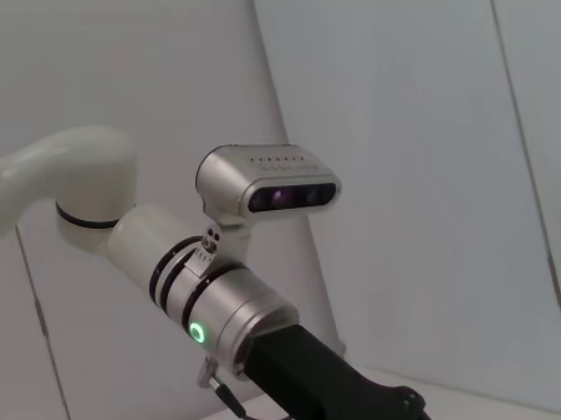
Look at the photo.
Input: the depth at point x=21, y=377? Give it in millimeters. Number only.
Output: 883
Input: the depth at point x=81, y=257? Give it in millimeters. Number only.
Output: 921
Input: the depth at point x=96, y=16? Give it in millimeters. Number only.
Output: 933
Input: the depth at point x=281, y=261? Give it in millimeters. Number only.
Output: 1065
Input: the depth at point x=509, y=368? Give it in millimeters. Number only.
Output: 780
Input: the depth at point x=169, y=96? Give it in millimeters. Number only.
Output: 982
